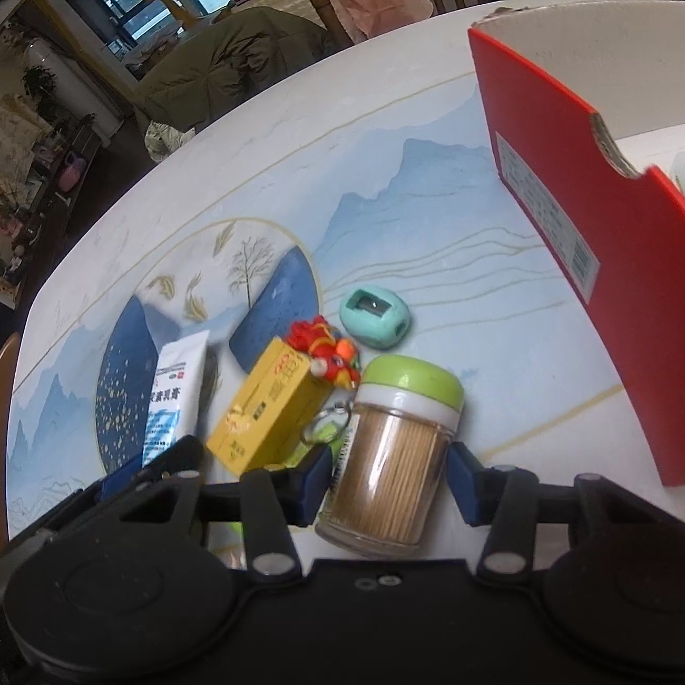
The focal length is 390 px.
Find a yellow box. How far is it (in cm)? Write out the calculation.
Position in the image: (281, 395)
Edge pixels: (236, 393), (300, 434)
Size in the image = √((300 − 236)² + (434 − 393)²) = 76 px
Physical size ≈ 4.0 cm
Distance from the camera = focal length × physical size / size in the image = 390 × 4.0 / 76 = 20.5 cm
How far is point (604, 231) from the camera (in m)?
0.128
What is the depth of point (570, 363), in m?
0.181
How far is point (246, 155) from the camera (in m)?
0.339
